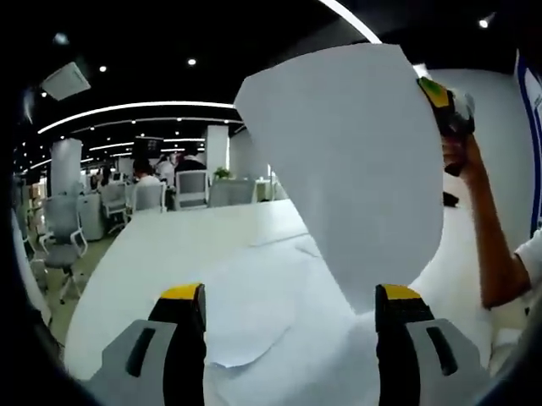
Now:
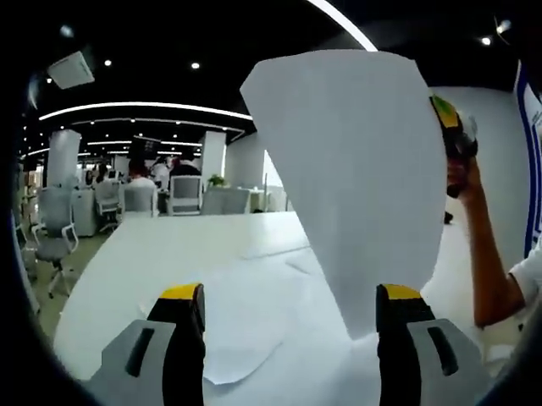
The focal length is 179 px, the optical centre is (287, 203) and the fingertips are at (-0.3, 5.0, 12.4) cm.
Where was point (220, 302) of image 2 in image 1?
[228, 290]
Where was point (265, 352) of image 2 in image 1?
[273, 336]
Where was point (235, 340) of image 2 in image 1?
[243, 326]
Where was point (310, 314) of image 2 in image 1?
[317, 295]
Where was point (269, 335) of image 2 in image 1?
[276, 319]
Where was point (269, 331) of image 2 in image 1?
[277, 315]
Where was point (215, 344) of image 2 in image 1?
[223, 331]
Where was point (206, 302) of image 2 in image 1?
[207, 301]
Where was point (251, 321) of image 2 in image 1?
[259, 306]
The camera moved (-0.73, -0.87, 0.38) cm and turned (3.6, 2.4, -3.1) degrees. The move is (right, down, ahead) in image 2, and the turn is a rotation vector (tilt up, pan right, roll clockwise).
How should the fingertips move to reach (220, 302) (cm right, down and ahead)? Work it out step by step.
In image 1: (228, 290)
Lens distortion: too large to triangulate
Estimated depth ≈ 25.8 cm
Right of the camera ≈ -11.5 cm
Down from the camera ≈ 17.1 cm
From the fingertips = (right, down, depth) - fingertips = (-11.5, 17.1, 25.8) - (-0.3, 5.0, 12.4) = (-11.2, 12.1, 13.4) cm
Between the fingers? no
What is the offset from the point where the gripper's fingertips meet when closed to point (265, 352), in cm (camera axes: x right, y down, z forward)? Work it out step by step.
In image 1: (273, 336)
Lens distortion: too large to triangulate
Estimated depth ≈ 16.5 cm
Right of the camera ≈ -2.8 cm
Down from the camera ≈ 18.7 cm
From the fingertips = (right, down, depth) - fingertips = (-2.8, 18.7, 16.5) - (-0.3, 5.0, 12.4) = (-2.5, 13.7, 4.1) cm
Between the fingers? no
